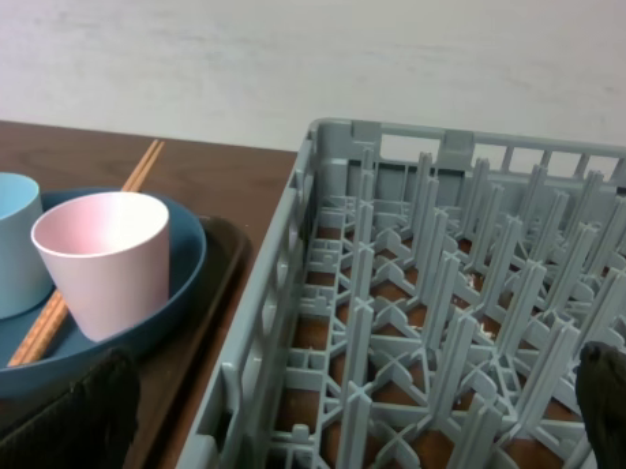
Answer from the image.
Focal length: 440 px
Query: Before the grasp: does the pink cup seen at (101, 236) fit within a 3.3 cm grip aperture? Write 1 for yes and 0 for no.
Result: 0
